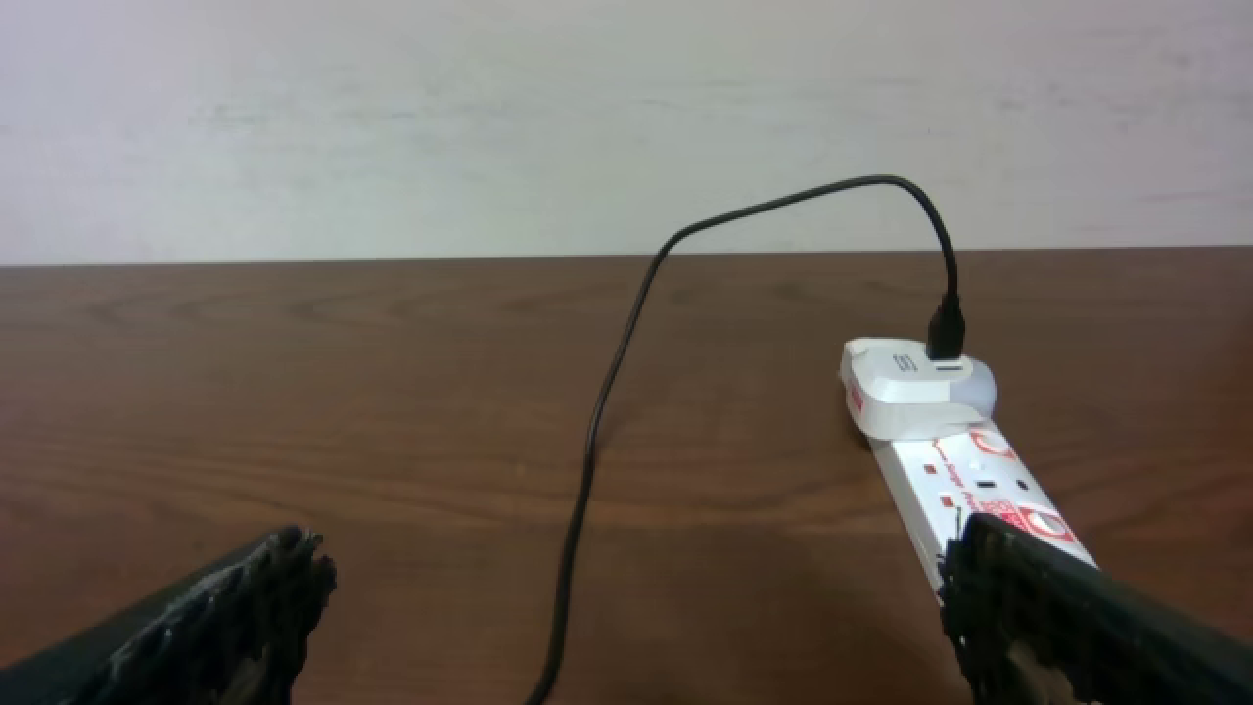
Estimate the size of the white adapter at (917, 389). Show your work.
True size ≈ 7.4 cm
Endpoints: (846, 389), (995, 389)
Apparent size = 995 − 846 = 149 px
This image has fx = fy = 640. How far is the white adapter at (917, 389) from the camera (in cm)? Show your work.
Depth = focal length × true size ÷ apparent size = 640 × 7.4 ÷ 149 = 31.8 cm
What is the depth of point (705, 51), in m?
0.526
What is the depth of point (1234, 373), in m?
0.414
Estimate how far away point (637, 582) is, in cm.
28.9
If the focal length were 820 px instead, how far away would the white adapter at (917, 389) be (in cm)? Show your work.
Depth = focal length × true size ÷ apparent size = 820 × 7.4 ÷ 149 = 40.7 cm
